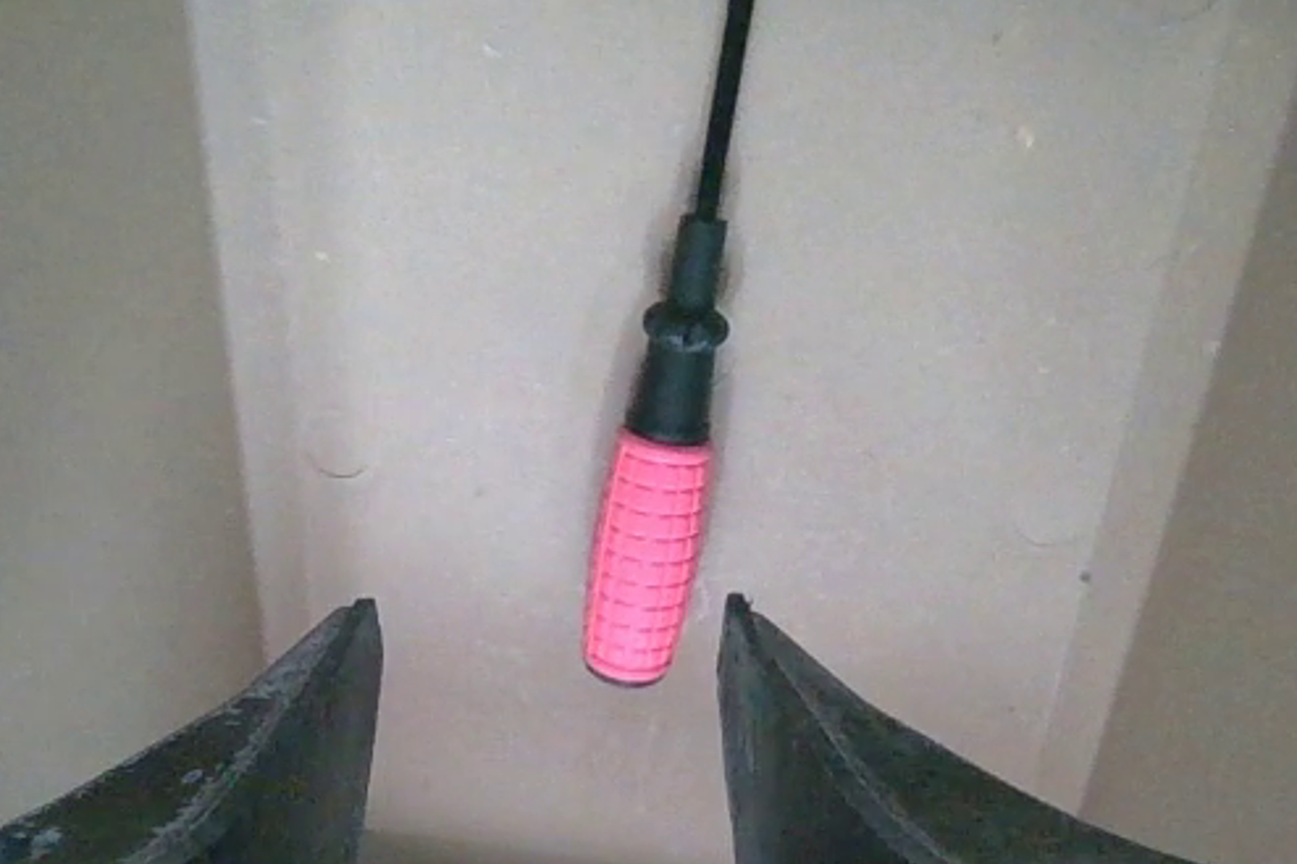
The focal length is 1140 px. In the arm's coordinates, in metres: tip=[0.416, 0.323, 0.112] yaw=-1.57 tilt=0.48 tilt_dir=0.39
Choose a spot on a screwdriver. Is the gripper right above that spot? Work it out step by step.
Screwdriver: at (647, 544)
Where the gripper would land: (628, 412)
Error right in the image ~ 0.005 m
Error up in the image ~ -0.026 m
Image right, in the arm's axes = (cos(yaw), sin(yaw)) = (cos(-1.57), sin(-1.57)) = (0.001, -1.000)
Image up, in the arm's axes = (-sin(yaw), cos(yaw)) = (1.000, 0.001)
Move = error right * image right + error up * image up = 0.005 * (0.001, -1.000) + (-0.026) * (1.000, 0.001) = (-0.026, -0.005) m
Goal = tip + move = (0.416, 0.323) + (-0.026, -0.005) = (0.390, 0.318) m
Distance to move = sqrt((-0.026)**2 + (-0.005)**2) = 0.026 m
Lined up (within 0.02 m)? 0.026 >= 0.02, so no
